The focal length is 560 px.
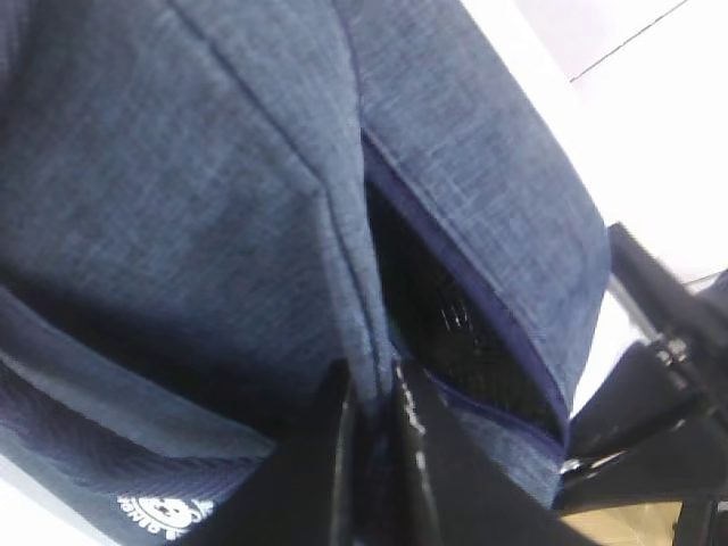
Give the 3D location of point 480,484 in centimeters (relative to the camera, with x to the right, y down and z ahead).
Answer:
(1.5, 3.0, 7.4)

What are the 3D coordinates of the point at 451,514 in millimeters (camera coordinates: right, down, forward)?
(10, 30, 67)

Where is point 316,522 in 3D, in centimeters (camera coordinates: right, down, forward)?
(-0.6, 3.0, 6.4)

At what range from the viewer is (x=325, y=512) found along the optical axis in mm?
66

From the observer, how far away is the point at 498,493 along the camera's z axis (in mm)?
72

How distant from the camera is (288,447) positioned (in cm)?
8.3

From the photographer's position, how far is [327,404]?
0.311ft

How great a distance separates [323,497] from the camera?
70mm

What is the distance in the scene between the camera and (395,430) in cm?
10.2

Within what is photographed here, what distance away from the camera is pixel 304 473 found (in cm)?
7.6

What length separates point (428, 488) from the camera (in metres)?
0.073

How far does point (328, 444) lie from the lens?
0.083 m

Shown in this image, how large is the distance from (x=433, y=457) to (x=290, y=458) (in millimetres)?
20
